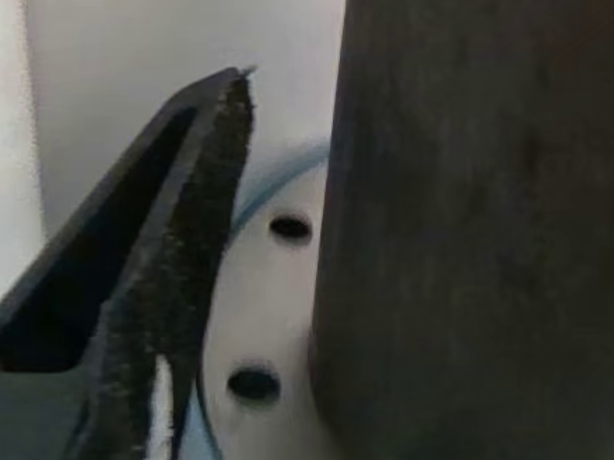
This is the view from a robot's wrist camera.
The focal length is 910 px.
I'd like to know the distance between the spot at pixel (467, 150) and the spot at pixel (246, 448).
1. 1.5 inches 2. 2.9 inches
2
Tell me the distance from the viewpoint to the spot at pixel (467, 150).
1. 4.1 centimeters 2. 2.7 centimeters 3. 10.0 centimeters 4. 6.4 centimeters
3
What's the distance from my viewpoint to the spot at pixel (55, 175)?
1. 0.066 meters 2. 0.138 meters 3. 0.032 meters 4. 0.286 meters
2
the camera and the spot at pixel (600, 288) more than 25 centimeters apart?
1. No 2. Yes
1
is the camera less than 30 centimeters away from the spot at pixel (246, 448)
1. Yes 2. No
1
